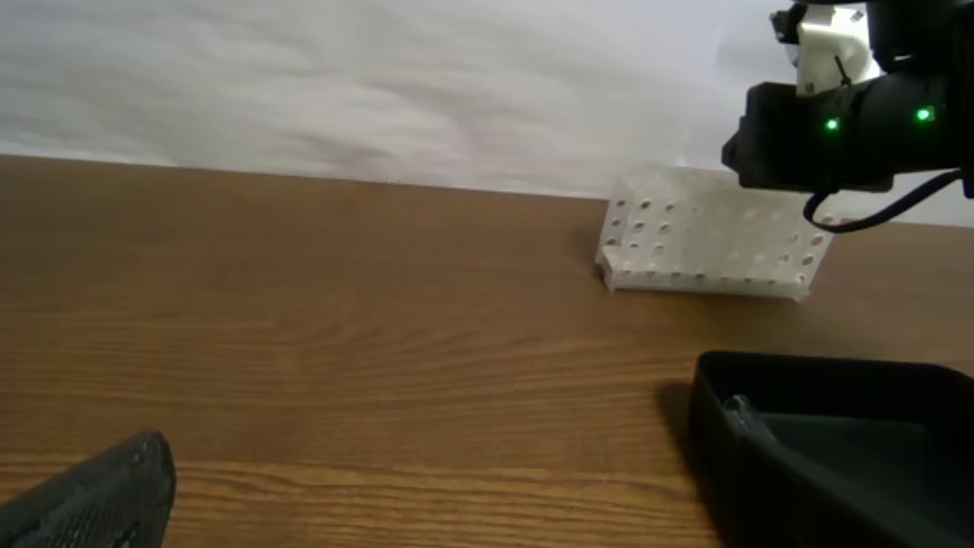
The tray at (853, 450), left or right of the fingertips, and how much? (in centimeters) -> 24.0 centimeters right
Relative to my gripper, is the rack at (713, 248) on the left or the right? -> right
How far does the camera sit from the rack? (in centimeters) -> ~46.9 centimeters
